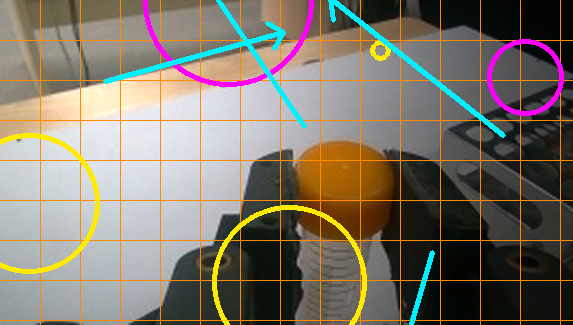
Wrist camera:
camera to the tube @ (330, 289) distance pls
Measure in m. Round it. Roughly 0.11m.
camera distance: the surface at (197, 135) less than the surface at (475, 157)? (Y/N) N.
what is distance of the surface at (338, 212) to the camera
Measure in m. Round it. Roughly 0.09m.
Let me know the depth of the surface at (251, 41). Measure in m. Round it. Roughly 2.24m.
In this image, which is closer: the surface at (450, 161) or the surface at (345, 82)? The surface at (450, 161).
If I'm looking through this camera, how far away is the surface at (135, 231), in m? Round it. Roughly 0.32m.
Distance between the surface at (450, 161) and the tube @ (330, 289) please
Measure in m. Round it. Roughly 0.23m.
